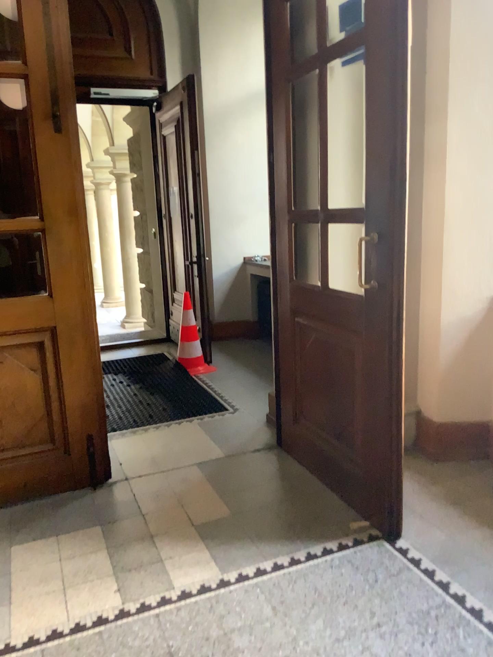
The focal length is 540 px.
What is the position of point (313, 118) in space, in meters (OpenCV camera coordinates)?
(0.35, -1.06, 2.83)

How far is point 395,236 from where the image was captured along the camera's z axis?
2158mm

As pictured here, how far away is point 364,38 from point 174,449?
2490 mm

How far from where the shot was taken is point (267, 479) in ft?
9.77

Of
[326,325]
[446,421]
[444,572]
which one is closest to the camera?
[444,572]

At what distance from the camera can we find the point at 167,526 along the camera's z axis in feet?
8.40

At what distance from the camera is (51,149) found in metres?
2.60

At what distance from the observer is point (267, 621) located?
1.95m

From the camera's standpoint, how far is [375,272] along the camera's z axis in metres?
2.29

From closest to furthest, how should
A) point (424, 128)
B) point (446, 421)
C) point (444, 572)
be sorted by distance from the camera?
point (444, 572) → point (424, 128) → point (446, 421)

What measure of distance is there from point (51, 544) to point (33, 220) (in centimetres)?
152

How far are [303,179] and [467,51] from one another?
103cm

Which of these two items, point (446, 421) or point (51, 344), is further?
point (446, 421)

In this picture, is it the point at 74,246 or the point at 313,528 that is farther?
the point at 74,246

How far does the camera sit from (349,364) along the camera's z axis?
8.41ft

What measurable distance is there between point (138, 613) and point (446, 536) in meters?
1.35

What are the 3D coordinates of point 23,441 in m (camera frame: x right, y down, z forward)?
(-1.15, 0.62, 2.81)

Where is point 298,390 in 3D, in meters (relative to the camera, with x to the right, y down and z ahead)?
(0.30, 0.40, 3.14)

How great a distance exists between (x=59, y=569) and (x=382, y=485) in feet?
4.73

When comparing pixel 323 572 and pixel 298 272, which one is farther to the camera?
pixel 298 272

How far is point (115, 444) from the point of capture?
11.6 feet

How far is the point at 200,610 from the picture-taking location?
2010 mm

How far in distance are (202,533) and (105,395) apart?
222cm
